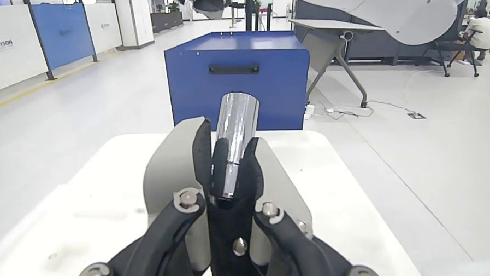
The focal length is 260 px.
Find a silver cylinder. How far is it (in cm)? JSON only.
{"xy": [237, 122], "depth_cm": 11.9}
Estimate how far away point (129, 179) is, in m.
0.549
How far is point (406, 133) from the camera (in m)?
2.072
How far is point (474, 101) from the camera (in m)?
2.642
